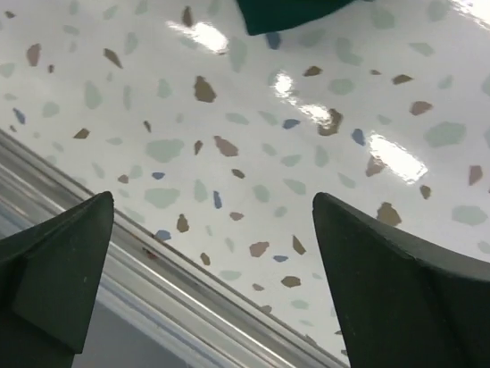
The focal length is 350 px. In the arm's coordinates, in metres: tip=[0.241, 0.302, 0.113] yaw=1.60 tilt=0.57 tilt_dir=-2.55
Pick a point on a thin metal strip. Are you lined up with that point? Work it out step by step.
Thin metal strip: at (265, 343)
Where the gripper would land: (264, 128)
Error right in the picture ~ 0.012 m
Error up in the picture ~ -0.214 m
Picture right, in the arm's axes = (cos(yaw), sin(yaw)) = (cos(1.60), sin(1.60)) = (-0.029, 1.000)
Picture up, in the arm's axes = (-sin(yaw), cos(yaw)) = (-1.000, -0.029)
Move = error right * picture right + error up * picture up = 0.012 * (-0.029, 1.000) + (-0.214) * (-1.000, -0.029) = (0.214, 0.018) m
Target = tip + move = (0.241, 0.302) + (0.214, 0.018) = (0.455, 0.320) m
Distance to move = sqrt(0.214**2 + 0.018**2) = 0.215 m
Lined up (within 0.02 m)? 0.215 >= 0.02, so no
